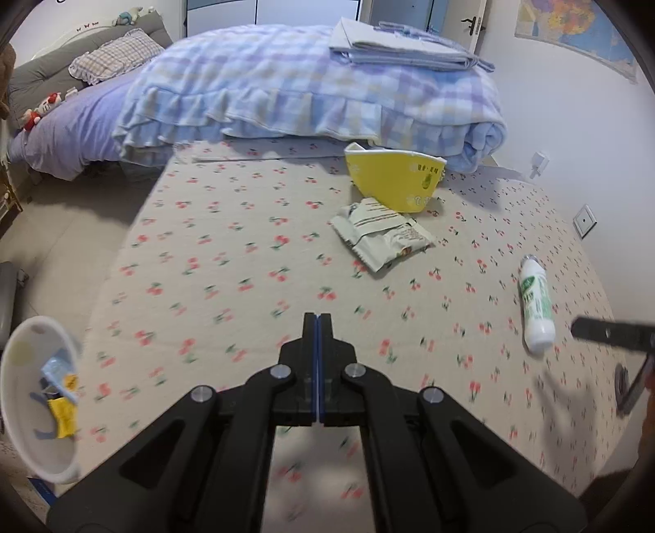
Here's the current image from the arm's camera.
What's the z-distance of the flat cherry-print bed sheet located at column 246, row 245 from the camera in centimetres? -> 22.8 cm
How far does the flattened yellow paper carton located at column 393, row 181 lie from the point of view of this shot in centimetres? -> 25.5 cm
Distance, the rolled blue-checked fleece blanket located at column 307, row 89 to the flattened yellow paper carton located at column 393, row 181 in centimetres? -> 16.5 cm
